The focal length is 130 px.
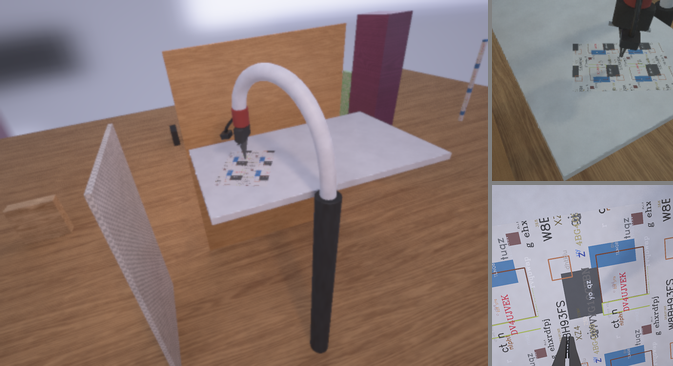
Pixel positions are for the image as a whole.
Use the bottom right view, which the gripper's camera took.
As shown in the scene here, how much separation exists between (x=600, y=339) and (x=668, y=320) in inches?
3.14

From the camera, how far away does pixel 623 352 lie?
15.3 cm

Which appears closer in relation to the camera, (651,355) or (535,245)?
(535,245)

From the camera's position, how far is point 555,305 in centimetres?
13.1

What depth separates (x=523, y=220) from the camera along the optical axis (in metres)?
0.115

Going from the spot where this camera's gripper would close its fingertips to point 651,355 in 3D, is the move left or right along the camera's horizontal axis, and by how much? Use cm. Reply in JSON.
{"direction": "right", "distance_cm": 9.2}

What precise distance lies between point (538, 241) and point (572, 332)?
0.328 feet

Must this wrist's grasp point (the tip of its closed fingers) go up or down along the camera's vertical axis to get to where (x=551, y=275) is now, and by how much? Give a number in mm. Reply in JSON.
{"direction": "up", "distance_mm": 51}

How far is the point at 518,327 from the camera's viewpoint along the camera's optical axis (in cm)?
12.8

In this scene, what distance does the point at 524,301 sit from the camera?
0.125 metres

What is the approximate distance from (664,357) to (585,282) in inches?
5.30

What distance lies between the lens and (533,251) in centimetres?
12.0

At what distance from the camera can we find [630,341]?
0.501 ft

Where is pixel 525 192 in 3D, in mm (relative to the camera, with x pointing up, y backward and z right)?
(73, -112, -51)

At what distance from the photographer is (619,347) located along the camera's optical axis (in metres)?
0.151

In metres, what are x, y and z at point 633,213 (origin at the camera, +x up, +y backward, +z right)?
(0.060, -0.131, 0.049)

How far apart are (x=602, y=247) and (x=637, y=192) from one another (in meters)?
0.060

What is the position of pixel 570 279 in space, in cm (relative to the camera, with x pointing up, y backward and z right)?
(-0.4, -13.0, -1.3)

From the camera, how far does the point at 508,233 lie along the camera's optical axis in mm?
114

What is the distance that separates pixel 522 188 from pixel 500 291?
3.75 inches

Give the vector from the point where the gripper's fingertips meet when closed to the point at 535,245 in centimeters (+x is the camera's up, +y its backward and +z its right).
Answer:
(7.8, -1.5, -3.2)

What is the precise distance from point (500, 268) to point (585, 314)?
0.095 meters
